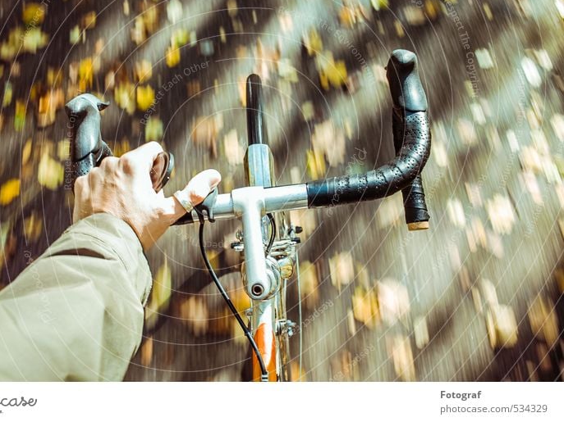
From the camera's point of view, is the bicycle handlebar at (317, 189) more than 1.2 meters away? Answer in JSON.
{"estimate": false}
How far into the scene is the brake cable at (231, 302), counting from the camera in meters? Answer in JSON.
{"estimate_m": 0.705}
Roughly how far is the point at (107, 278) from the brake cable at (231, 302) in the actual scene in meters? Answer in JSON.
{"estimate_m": 0.158}
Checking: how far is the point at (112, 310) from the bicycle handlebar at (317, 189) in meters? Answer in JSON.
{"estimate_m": 0.260}
